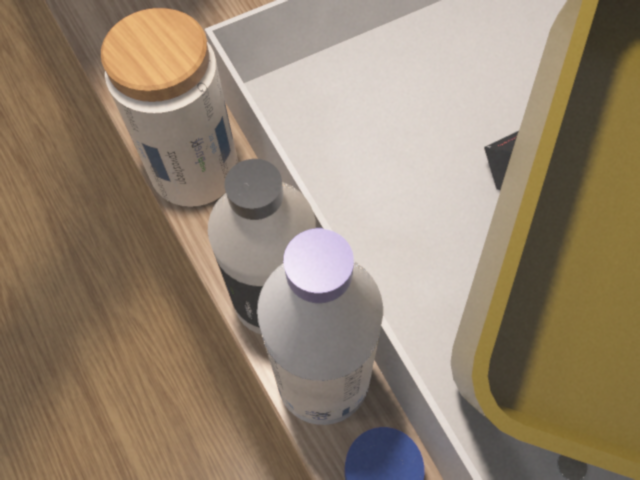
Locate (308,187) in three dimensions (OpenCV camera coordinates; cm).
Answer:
(-0.9, -4.1, 53.2)

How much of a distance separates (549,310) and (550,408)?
0.060m

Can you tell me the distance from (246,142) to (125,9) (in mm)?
188

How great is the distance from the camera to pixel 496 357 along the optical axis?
424mm

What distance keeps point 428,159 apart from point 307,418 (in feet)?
0.745

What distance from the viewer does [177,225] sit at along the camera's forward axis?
0.523 m

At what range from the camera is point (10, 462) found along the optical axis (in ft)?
3.489

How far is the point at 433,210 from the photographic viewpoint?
20.55 inches

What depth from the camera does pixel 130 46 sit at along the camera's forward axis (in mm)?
413

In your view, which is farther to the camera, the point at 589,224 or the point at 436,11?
the point at 436,11

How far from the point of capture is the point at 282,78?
580mm

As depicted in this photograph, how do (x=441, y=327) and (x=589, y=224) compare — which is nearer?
(x=589, y=224)

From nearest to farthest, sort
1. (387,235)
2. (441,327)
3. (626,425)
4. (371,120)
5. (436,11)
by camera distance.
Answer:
1. (626,425)
2. (441,327)
3. (387,235)
4. (371,120)
5. (436,11)

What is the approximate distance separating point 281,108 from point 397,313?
0.201 meters

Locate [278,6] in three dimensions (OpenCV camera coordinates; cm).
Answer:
(-3.2, -18.0, 52.3)

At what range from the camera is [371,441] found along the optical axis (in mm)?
427

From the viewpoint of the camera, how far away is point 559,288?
0.426 metres
